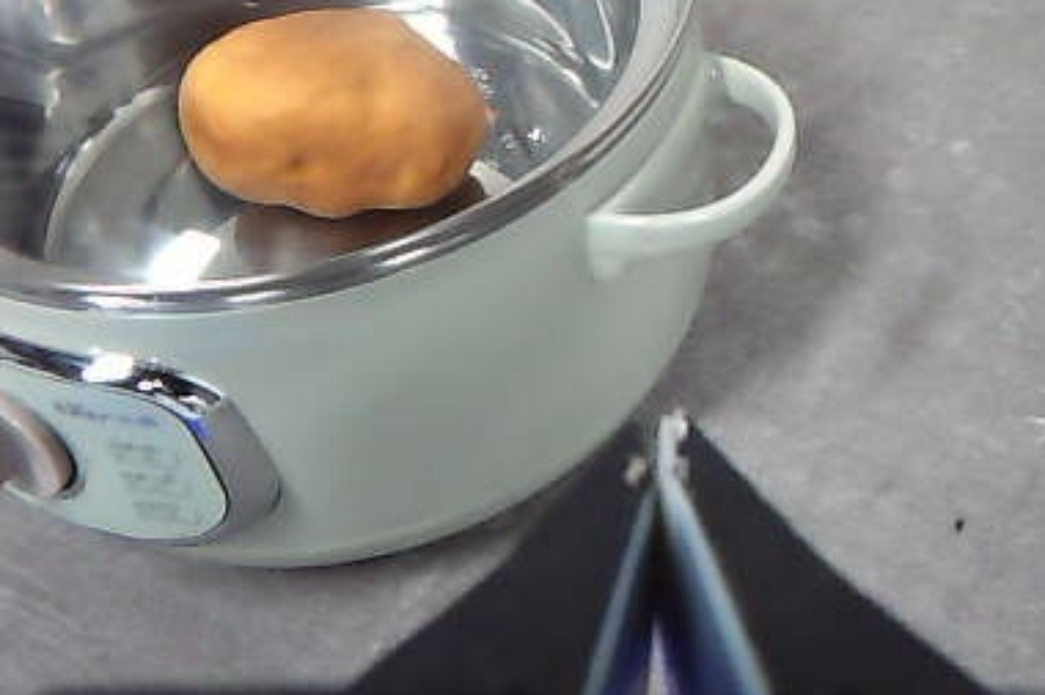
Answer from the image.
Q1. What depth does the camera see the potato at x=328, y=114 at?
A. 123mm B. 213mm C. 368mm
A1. C.

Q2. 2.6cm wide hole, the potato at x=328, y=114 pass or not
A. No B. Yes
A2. A.

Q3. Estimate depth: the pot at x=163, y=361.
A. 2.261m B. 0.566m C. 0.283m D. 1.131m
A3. C.

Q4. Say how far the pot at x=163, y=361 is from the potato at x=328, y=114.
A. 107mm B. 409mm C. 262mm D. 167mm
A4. A.

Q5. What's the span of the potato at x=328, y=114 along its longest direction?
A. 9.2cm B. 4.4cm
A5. A.

